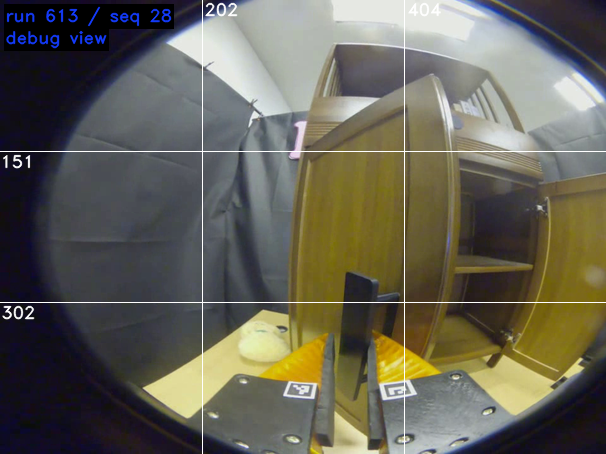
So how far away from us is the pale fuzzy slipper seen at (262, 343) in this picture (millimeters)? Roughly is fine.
About 322 mm
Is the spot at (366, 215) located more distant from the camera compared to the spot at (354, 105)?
No
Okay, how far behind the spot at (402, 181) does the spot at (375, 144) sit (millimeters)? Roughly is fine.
About 27 mm
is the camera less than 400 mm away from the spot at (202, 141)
No
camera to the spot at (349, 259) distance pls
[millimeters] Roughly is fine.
About 190 mm
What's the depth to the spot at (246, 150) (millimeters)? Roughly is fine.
About 974 mm
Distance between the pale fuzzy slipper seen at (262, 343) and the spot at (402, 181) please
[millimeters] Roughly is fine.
About 382 mm
